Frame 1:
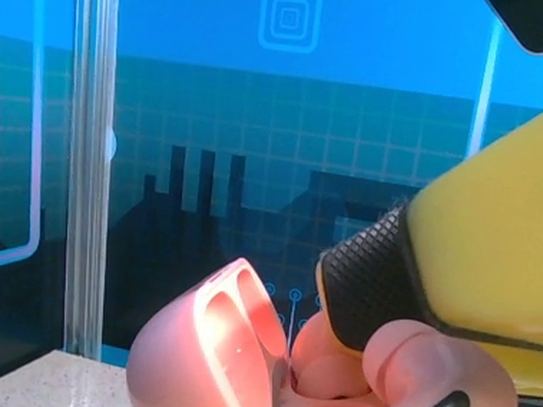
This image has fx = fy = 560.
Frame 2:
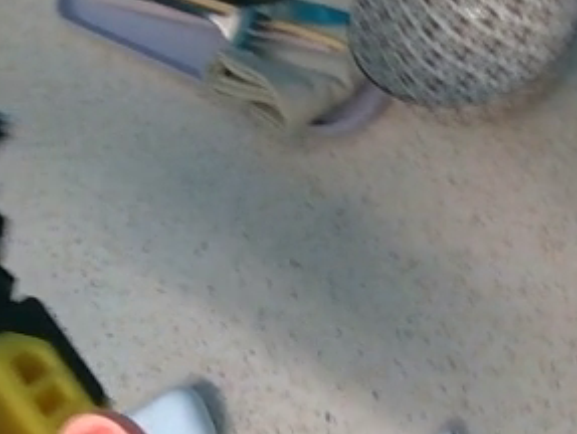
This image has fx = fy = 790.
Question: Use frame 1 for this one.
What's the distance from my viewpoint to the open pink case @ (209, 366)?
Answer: 60 mm

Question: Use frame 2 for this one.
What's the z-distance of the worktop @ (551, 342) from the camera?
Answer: 365 mm

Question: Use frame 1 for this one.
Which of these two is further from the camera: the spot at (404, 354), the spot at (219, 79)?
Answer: the spot at (219, 79)

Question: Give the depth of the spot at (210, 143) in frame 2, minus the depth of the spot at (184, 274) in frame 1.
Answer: -279 mm

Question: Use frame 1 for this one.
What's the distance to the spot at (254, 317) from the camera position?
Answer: 89 mm

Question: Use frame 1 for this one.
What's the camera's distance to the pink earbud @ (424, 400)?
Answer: 65 mm

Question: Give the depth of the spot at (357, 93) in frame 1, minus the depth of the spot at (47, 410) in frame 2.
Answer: 463 mm

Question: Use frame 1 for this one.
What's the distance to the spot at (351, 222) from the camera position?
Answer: 701 mm

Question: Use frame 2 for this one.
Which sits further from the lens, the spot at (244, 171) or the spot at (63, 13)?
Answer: the spot at (63, 13)

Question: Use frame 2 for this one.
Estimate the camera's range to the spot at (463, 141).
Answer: 439 mm

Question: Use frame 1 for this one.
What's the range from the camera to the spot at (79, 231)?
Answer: 802 mm

